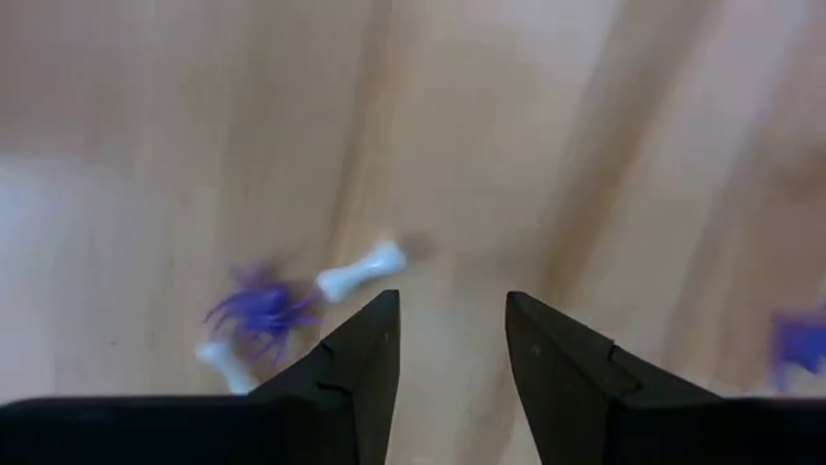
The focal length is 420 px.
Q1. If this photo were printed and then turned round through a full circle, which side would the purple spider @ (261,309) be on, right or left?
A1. left

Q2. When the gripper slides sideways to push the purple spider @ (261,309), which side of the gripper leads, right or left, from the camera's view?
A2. left

